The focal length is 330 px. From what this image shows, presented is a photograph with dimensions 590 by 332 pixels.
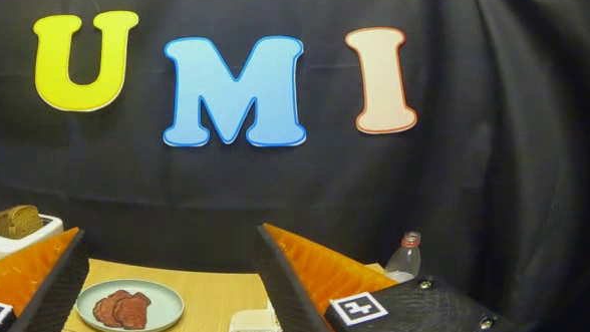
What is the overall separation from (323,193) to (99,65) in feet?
2.198

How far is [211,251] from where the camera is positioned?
0.765m

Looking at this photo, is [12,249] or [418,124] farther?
[418,124]

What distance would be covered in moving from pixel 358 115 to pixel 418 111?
177mm

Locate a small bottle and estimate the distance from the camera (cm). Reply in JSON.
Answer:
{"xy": [403, 259], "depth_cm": 49.1}

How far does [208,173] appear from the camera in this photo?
0.736 m

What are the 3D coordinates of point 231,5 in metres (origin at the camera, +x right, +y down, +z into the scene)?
(-0.135, -0.446, 0.691)

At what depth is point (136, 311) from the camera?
1.606 ft

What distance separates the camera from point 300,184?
0.771 meters

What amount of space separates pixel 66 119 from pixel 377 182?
0.818 metres

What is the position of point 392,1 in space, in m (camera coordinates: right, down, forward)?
(0.312, -0.464, 0.754)

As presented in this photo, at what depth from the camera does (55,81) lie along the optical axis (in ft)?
2.077

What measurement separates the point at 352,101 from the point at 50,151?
2.603 ft

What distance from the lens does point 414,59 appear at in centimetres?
77.9

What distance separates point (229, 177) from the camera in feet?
2.443

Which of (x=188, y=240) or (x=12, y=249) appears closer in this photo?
(x=12, y=249)

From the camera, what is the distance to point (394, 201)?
32.17 inches

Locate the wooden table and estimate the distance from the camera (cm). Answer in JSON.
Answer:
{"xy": [217, 312], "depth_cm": 56.6}
